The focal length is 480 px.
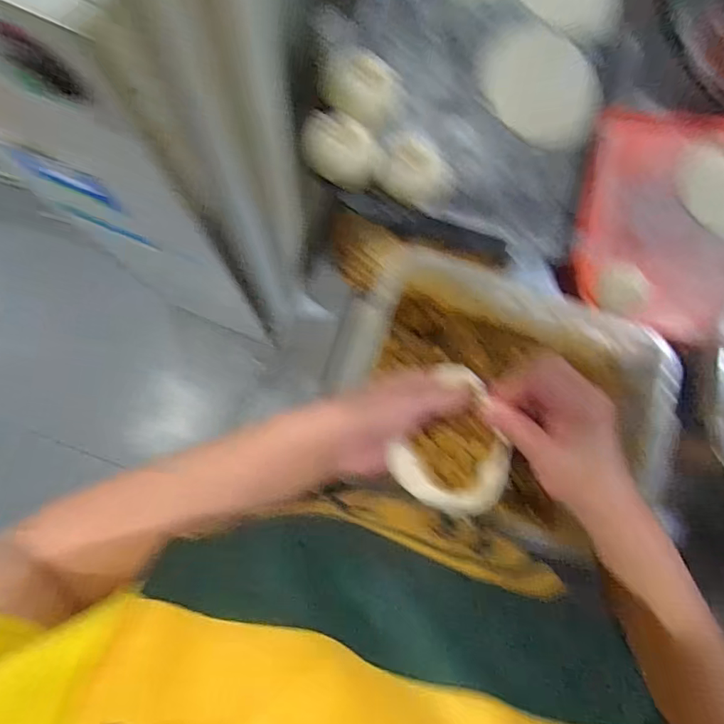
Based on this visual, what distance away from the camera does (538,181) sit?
526 mm

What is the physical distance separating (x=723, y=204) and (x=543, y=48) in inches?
12.97

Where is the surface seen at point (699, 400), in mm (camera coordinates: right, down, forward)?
(353, 41, 498)

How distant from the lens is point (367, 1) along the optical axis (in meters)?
0.498

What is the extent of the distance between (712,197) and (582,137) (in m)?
0.240

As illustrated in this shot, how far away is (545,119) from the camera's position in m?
0.522

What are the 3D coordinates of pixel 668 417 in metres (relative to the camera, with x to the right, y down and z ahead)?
(0.286, 0.052, 0.444)

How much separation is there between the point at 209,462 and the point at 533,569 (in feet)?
0.661

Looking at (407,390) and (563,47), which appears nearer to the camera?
(407,390)

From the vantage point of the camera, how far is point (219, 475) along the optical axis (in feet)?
0.941

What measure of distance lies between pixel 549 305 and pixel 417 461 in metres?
0.229

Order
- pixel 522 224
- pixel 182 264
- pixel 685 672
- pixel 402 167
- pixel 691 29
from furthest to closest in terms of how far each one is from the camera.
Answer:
pixel 182 264 → pixel 691 29 → pixel 522 224 → pixel 402 167 → pixel 685 672

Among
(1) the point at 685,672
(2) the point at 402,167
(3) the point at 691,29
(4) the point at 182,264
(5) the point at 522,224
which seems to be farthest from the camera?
(4) the point at 182,264

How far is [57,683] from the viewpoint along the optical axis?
142 mm

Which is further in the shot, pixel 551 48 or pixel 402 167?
pixel 551 48

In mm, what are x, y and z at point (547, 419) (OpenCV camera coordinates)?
(131, 40, 334)

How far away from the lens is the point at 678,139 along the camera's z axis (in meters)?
0.634

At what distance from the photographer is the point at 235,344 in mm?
1481

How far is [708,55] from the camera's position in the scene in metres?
0.606

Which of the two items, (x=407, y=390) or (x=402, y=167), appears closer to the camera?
(x=407, y=390)

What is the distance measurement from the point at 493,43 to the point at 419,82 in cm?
9.1

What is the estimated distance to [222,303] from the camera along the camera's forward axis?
1435 millimetres

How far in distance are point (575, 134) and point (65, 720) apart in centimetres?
62.0
